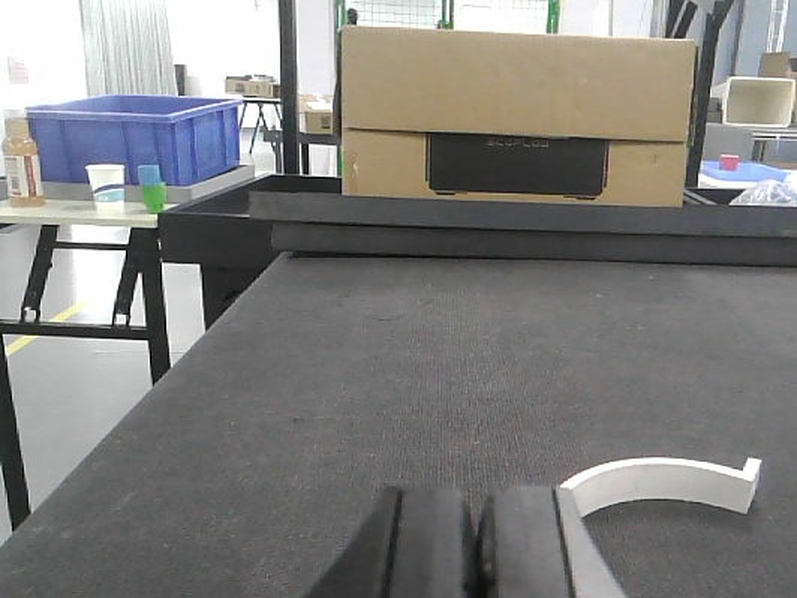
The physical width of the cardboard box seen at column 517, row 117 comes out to 0.21 m.
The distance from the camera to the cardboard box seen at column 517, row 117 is 0.95 m.
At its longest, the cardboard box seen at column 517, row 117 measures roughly 0.45 m.
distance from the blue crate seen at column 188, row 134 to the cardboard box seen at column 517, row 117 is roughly 0.88 m
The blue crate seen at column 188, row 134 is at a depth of 1.54 m.
